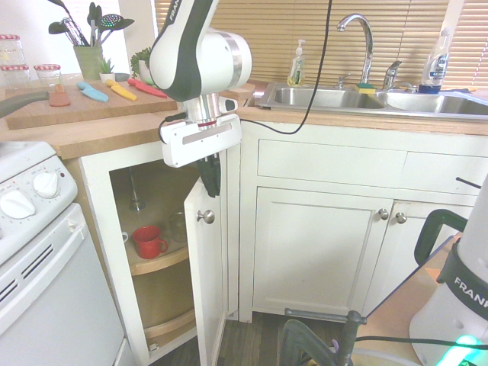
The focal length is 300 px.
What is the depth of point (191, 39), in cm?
39.9
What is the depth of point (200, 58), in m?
0.428
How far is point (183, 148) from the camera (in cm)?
57.5
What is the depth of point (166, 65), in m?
0.426
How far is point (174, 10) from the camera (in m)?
0.396
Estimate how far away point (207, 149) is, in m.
0.619
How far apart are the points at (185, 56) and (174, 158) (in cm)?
20.5
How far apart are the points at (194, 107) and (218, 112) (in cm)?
5.2
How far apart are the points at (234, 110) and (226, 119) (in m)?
0.029
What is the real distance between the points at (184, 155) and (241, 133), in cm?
16.5
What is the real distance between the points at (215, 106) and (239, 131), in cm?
11.2
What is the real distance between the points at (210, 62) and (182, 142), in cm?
17.7
